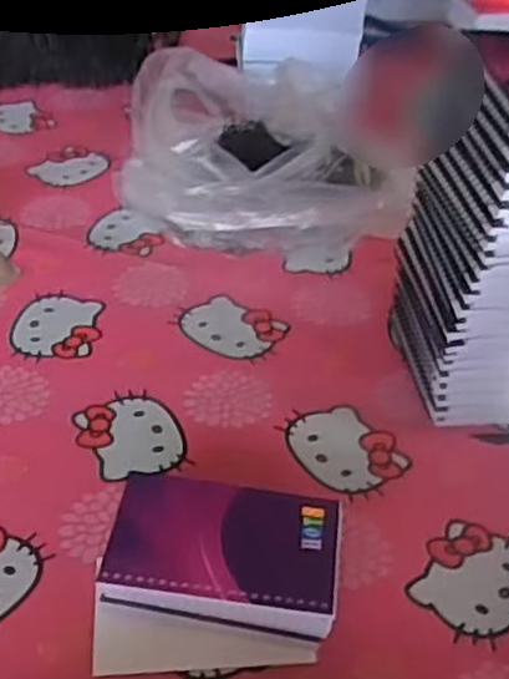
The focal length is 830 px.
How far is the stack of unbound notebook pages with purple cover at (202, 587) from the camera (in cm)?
48.4
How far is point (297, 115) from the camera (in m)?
0.76
